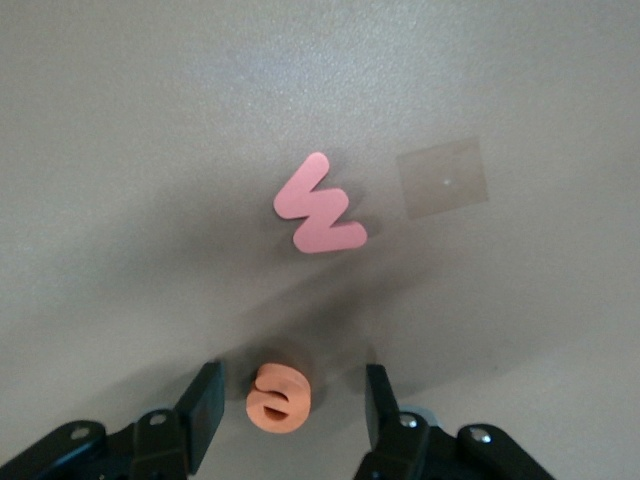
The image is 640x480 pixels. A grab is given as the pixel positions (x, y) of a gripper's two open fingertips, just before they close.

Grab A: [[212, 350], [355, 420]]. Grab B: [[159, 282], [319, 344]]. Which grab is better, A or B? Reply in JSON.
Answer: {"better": "A", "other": "misses"}

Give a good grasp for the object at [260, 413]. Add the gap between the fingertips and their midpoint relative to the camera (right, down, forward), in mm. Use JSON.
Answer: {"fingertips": [[223, 385], [338, 404]], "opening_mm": 47, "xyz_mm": [-17, 61, 154]}

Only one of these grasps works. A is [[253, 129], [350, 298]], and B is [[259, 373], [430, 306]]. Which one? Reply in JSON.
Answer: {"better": "A", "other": "misses"}

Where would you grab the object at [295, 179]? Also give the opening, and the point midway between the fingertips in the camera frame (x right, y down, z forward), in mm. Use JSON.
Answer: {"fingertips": [[260, 240], [373, 181]], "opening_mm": 46, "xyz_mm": [-2, -11, 140]}

